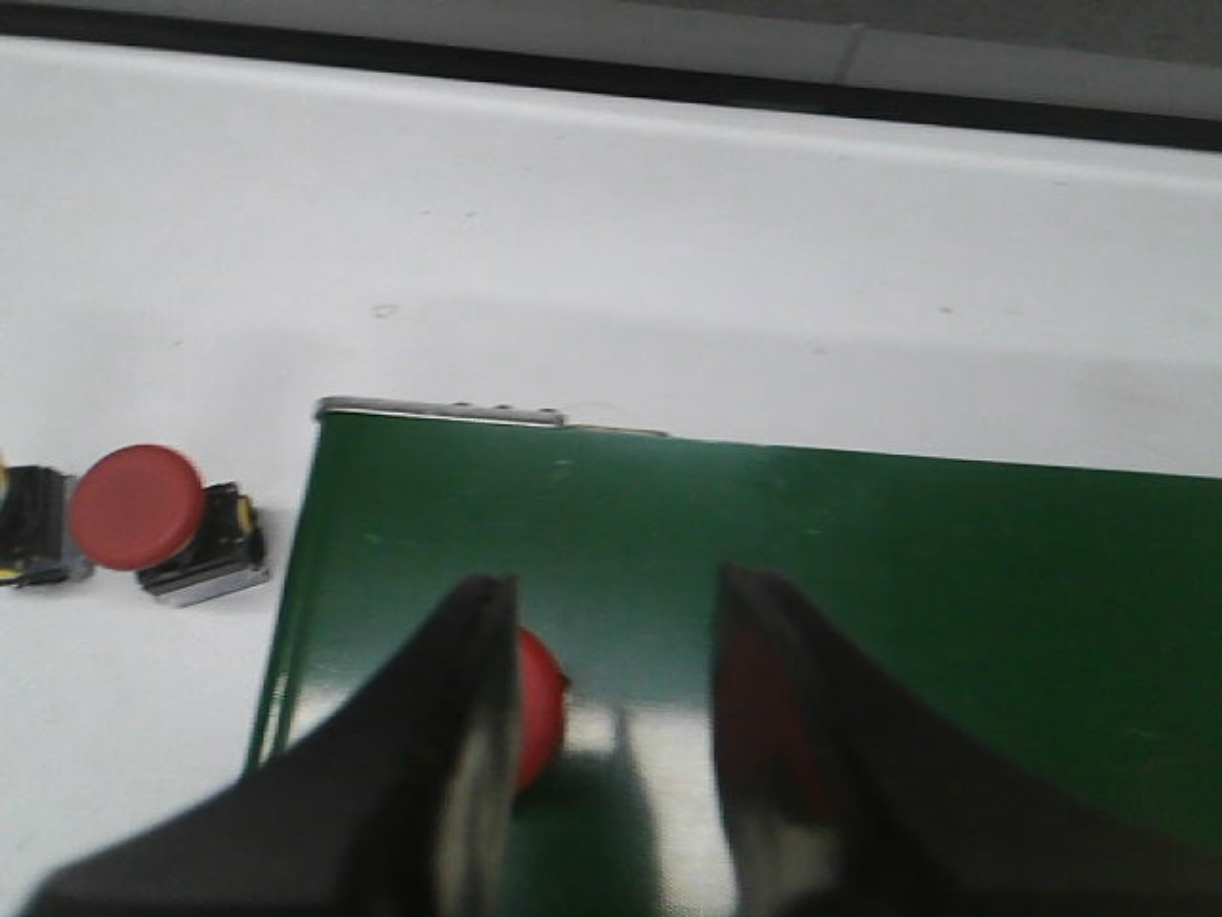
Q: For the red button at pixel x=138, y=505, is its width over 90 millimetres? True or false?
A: false
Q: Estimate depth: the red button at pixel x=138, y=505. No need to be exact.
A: 28 centimetres
